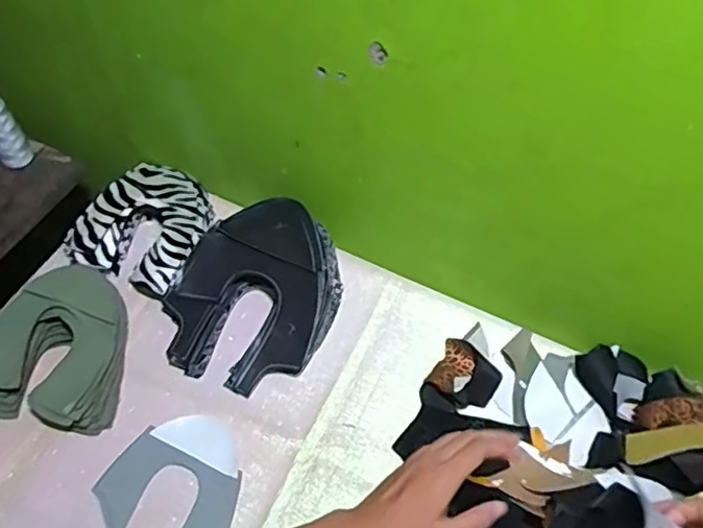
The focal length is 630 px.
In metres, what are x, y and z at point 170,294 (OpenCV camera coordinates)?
(-0.233, 0.040, 0.805)

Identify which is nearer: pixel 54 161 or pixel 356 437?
pixel 356 437

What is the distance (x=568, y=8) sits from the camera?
1.714ft

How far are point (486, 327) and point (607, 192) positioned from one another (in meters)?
0.266

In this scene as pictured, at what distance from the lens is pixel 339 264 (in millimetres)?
869

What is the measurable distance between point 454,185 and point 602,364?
0.281 m

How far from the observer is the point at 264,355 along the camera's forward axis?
0.769m

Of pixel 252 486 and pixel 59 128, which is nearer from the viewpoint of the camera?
pixel 252 486

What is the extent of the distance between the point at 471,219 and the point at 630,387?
275 millimetres

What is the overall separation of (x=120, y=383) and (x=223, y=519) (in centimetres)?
20.8

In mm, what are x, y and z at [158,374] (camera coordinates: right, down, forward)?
(-239, 136, 775)

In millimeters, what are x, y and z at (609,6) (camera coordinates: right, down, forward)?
(206, -206, 501)

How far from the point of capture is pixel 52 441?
72.8 centimetres

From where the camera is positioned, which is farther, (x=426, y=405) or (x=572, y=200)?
(x=426, y=405)

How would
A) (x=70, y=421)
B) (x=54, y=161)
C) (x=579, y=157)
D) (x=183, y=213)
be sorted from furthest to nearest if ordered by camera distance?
(x=54, y=161) > (x=183, y=213) > (x=70, y=421) > (x=579, y=157)

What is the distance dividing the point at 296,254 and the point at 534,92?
1.119ft

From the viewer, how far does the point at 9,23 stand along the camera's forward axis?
0.999m

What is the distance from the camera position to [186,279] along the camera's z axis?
807 mm

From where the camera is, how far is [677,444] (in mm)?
671

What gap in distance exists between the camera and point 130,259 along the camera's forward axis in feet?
2.882

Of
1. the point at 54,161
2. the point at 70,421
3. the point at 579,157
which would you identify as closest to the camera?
the point at 579,157

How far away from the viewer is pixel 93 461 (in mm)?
713

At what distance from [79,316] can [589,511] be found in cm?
59.4
